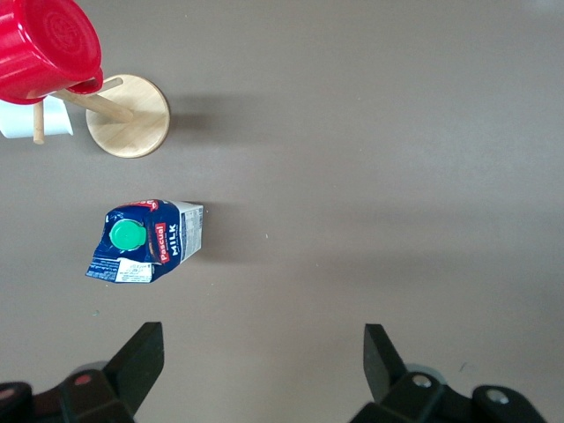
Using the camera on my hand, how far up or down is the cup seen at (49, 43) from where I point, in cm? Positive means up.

+17.8

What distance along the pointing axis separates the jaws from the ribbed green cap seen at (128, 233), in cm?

19.1

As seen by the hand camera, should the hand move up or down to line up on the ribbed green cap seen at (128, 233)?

up

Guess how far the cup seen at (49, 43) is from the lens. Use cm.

24.4

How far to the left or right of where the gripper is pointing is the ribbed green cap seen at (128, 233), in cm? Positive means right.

-15.2

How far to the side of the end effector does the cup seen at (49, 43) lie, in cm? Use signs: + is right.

-15.9

